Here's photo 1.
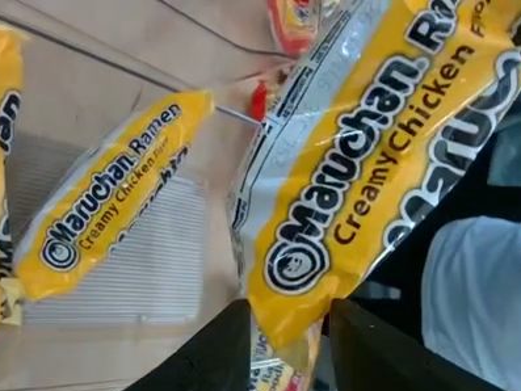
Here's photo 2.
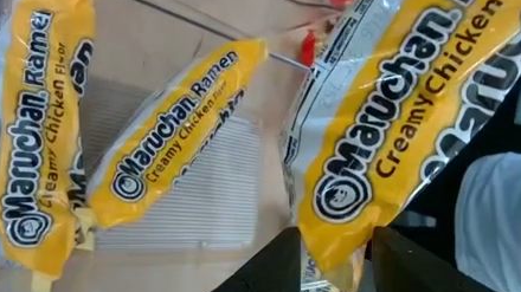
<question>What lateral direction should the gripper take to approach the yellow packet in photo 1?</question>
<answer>left</answer>
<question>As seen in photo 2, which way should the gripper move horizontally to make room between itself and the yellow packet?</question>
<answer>right</answer>
